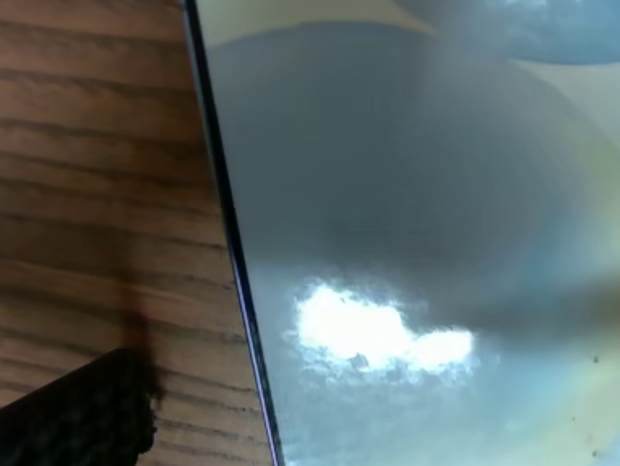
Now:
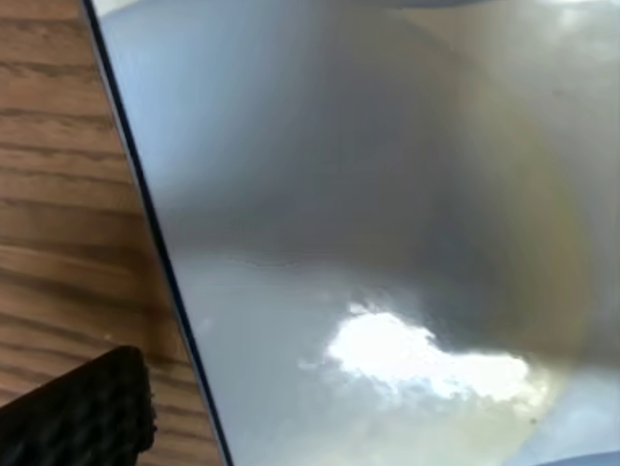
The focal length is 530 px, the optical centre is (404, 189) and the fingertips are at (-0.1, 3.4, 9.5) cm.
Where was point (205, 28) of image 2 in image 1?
[319, 66]
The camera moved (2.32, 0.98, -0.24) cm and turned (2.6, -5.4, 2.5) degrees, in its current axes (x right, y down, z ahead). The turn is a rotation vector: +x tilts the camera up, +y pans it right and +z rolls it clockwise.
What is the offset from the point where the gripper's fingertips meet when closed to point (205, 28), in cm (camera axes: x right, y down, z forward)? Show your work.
Same point in image 1: (319, 66)
Lens distortion: small
Corrected for the turn = (319, 66) rotated by (-2.6, 5.4, -2.5) degrees = (366, 95)
Parallax in x = 366 − 205 = 161 px
Pixels from centre = 366 − 404 = -38 px
Depth = (focal length × move right − pixels from centre × move ahead) ÷ parallax = (530 × 2.32 − (-38) × (-0.24)) ÷ 161 = (1229.6 − 9.12) ÷ 161 = 1220.48 ÷ 161 = 7.6 cm
Right of the camera = (x − centre x) × depth ÷ focal length = (205 − 404) × 7.6 ÷ 530 = -2.9 cm
Down from the camera = (y − centre y) × depth ÷ focal length = (28 − 189) × 7.6 ÷ 530 = -2.3 cm
From the fingertips = (right, down, depth) − fingertips = (-2.9, -2.3, 7.6) − (-0.1, 3.4, 9.5) = (-2.8, -5.7, -1.9) cm
Is that point where the fingertips would close? no
